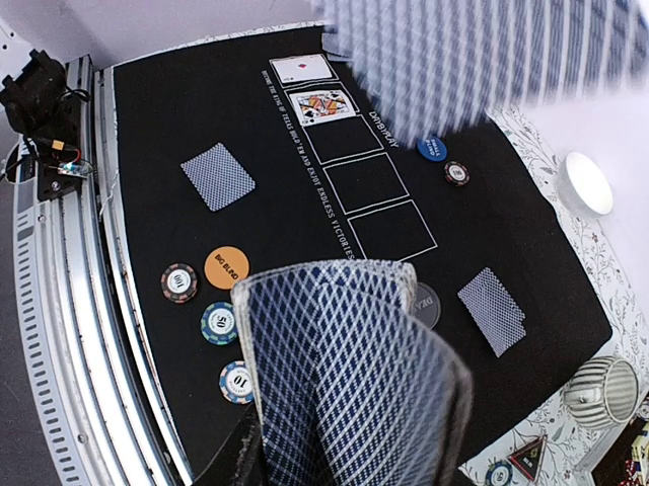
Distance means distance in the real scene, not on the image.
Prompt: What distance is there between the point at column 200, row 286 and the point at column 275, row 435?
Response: 31.0cm

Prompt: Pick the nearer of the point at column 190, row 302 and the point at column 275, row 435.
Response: The point at column 275, row 435

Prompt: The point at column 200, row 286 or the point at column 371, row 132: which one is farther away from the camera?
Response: The point at column 371, row 132

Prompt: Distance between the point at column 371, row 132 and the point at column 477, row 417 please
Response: 39.8cm

